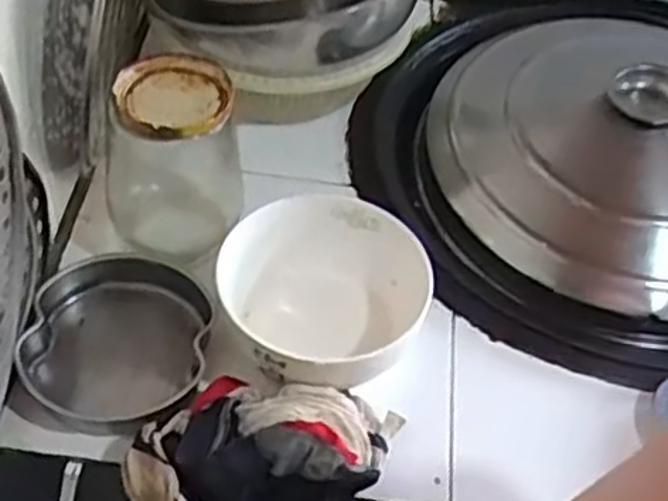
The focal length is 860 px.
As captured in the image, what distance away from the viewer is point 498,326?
677 mm

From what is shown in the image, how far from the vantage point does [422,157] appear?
82.6cm

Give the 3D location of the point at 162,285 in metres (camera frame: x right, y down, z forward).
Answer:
(-0.134, 0.027, 0.662)

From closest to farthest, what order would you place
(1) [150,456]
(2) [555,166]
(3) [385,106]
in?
(1) [150,456] < (2) [555,166] < (3) [385,106]

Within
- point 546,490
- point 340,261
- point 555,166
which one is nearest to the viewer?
point 546,490

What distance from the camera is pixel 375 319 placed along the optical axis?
2.262ft

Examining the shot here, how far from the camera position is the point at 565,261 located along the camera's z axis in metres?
0.72

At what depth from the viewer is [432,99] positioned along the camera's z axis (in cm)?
88.8

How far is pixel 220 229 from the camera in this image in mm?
717

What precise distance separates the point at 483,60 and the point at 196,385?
473 millimetres

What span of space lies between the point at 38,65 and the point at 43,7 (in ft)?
0.14

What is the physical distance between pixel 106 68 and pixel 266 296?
216 millimetres

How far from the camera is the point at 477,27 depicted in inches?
37.77

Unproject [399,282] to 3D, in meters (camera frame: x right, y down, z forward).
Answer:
(0.053, 0.026, 0.689)

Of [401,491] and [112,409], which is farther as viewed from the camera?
[112,409]

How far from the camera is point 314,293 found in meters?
0.67

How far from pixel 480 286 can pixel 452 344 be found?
65 millimetres

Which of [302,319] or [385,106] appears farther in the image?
[385,106]

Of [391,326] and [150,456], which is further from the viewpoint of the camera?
[391,326]

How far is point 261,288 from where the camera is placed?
0.65m

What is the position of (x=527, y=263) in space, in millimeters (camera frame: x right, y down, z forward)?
(164, 11, 731)

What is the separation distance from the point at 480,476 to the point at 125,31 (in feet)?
1.62

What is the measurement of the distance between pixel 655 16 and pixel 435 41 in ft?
0.86
